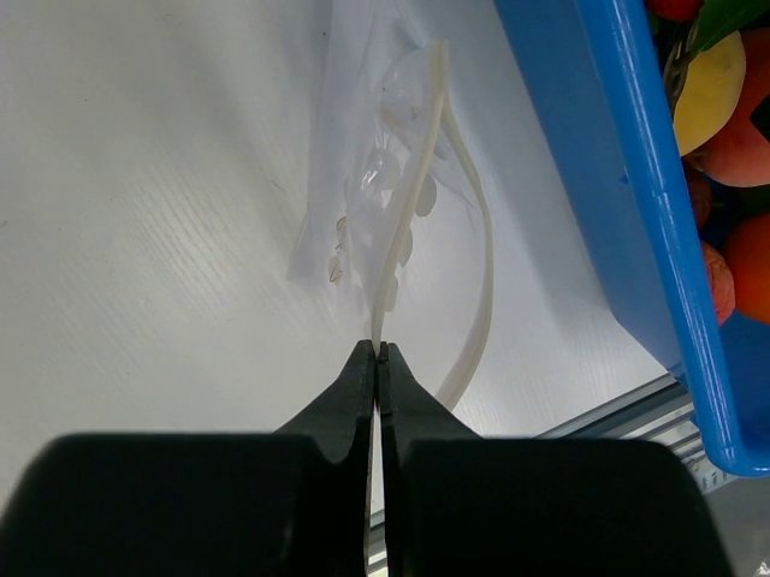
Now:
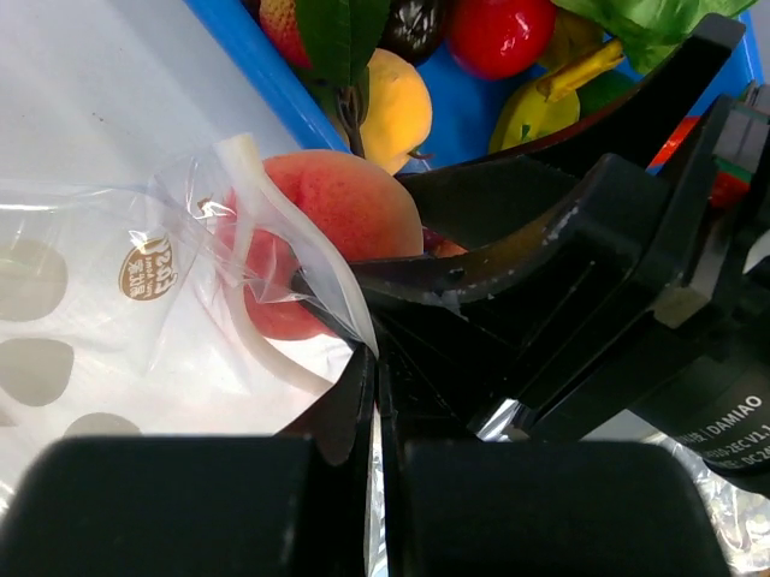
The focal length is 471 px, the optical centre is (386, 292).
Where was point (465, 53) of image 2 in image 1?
out of view
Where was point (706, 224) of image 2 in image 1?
moved
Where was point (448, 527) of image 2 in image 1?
on the gripper
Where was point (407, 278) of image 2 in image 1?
moved
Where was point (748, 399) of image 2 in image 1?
out of view
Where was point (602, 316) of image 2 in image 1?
moved
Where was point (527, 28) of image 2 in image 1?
out of view
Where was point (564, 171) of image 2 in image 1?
out of view
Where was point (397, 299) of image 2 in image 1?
moved
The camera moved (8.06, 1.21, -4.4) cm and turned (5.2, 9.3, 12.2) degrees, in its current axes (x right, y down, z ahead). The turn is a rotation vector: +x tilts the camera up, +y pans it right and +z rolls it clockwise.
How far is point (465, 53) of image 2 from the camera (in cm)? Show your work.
Same point in image 1: out of view, so can't triangulate
Estimated depth ≈ 32.2 cm
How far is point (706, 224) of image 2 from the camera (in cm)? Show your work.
Same point in image 1: it moved, so can't triangulate
Estimated depth ≈ 8.4 cm
